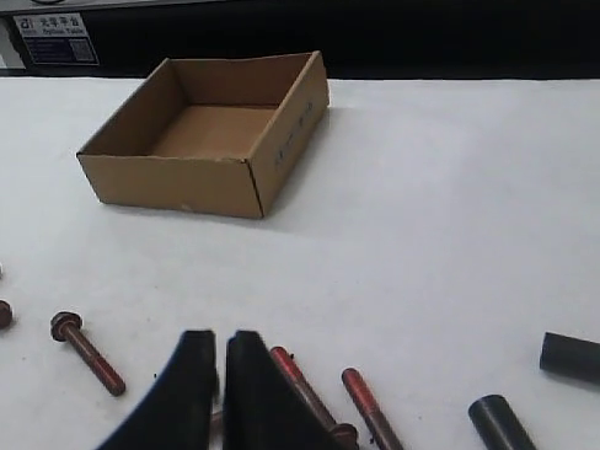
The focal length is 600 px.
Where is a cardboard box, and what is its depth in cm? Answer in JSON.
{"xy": [210, 135], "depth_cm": 52.7}
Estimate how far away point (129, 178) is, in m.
0.458
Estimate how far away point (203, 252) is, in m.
0.416
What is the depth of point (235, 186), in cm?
41.7
